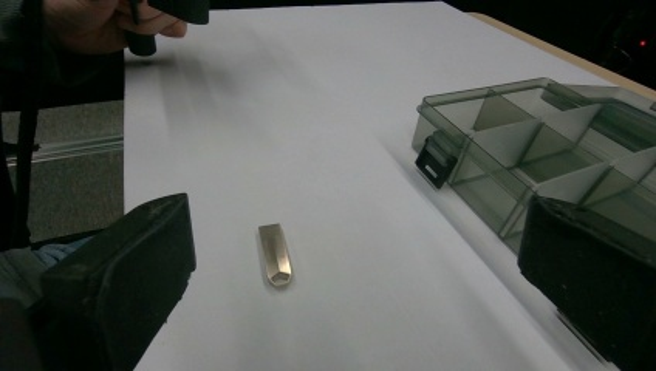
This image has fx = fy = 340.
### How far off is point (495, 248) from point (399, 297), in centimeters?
Around 7.0 centimeters.

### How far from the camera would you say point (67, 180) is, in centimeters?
Around 112.6 centimeters.

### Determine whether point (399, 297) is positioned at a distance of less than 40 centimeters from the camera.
Yes.

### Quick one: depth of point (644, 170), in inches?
Around 8.7 inches.

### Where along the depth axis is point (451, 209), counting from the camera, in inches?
Around 8.5 inches.

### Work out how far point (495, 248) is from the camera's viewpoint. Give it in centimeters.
Around 19.5 centimeters.

